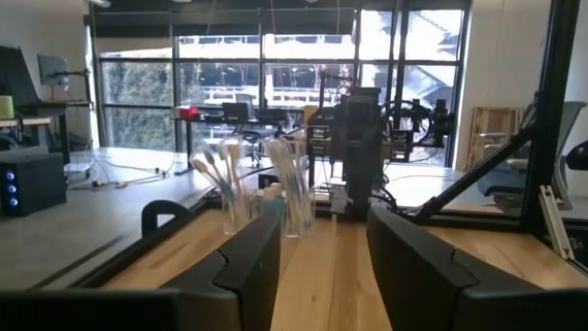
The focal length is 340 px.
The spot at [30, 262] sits 2.20 m from the camera.
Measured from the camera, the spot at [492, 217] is 0.75 m away.
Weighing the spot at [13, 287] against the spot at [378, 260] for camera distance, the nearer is the spot at [378, 260].
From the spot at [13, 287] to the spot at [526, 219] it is 2.49 m.
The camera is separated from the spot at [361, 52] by 4.49 m.
